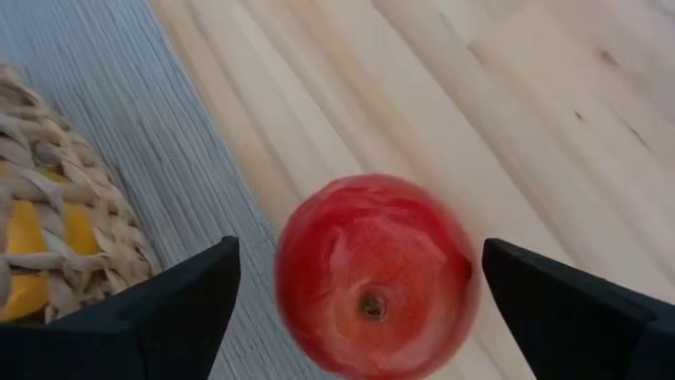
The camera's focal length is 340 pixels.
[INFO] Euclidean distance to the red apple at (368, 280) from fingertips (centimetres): 1
